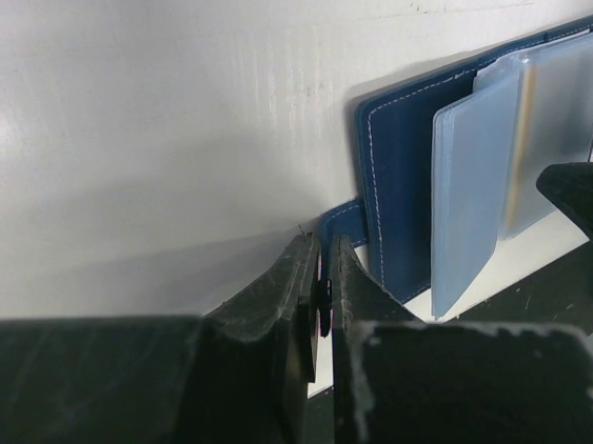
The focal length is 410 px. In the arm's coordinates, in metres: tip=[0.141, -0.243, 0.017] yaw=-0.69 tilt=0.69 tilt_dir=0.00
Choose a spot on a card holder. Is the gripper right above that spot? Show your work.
Card holder: pixel (394, 120)
Going straight down, the gripper lands at: (316, 228)
Error right in the image ≈ 0.029 m
Error up in the image ≈ 0.039 m
Image right, in the arm's axes = (cos(yaw), sin(yaw)) = (cos(-0.69), sin(-0.69)) = (0.771, -0.637)
Image up, in the arm's axes = (-sin(yaw), cos(yaw)) = (0.637, 0.771)
Move = error right × image right + error up × image up = 0.029 × (0.771, -0.637) + 0.039 × (0.637, 0.771) = (0.047, 0.012) m
New position = tip + move = (0.141, -0.243) + (0.047, 0.012) = (0.188, -0.231) m
Distance to move = √(0.047² + 0.012²) = 0.049 m
Lined up (within 0.02 m)? 0.049 ≥ 0.02, so no
